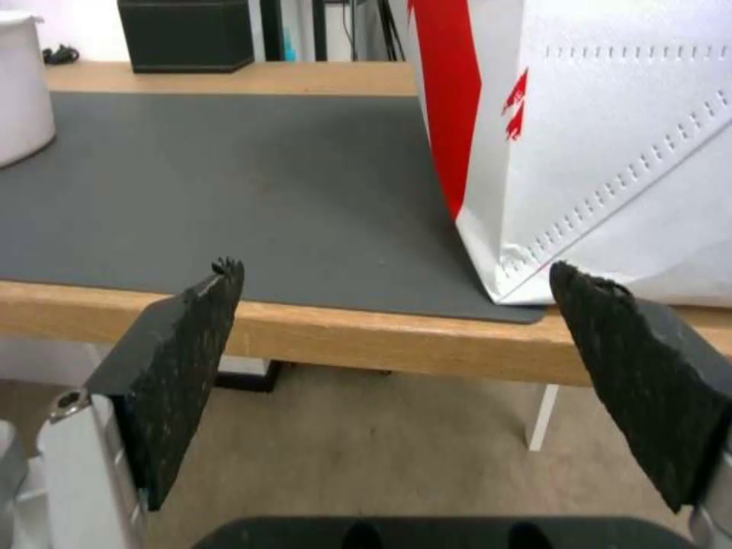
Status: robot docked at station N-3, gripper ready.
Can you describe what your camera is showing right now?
My two dark gripper fingers are open in front of a wooden-edged table with a dark grey mat, on which stand a large white and red paper-like object, a black box and a white container.
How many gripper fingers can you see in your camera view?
I can see two gripper fingers.
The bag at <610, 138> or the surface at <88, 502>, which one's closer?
The surface at <88, 502>.
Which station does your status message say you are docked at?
I am docked at station N-3.
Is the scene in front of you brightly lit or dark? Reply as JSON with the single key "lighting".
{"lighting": "bright"}
